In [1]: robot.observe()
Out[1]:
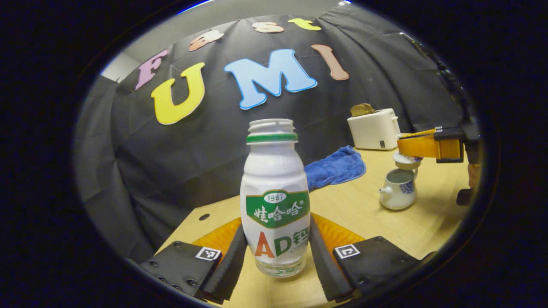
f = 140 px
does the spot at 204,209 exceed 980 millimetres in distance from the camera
No.
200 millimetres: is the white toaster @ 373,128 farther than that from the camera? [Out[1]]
Yes.
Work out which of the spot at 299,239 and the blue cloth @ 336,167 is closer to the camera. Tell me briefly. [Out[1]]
The nearer one is the spot at 299,239.
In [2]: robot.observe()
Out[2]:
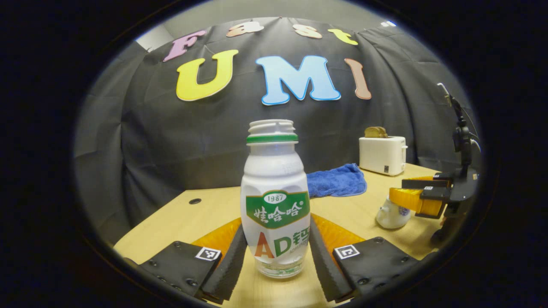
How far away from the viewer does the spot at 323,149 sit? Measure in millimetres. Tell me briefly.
553 millimetres from the camera.
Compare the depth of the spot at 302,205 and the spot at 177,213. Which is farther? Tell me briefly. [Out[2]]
Farther: the spot at 177,213
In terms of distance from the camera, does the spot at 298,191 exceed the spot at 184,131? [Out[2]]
No.
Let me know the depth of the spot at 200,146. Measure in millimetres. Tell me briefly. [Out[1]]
That's 447 millimetres.
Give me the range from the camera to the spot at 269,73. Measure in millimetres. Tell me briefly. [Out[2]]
Close to 455 millimetres.
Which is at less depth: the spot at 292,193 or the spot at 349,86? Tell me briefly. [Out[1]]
The closer one is the spot at 292,193.
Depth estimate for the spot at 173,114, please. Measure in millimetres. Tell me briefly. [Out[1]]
The depth is 404 millimetres.
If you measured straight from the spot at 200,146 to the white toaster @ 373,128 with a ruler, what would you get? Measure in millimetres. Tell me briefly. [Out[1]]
I'd say 620 millimetres.
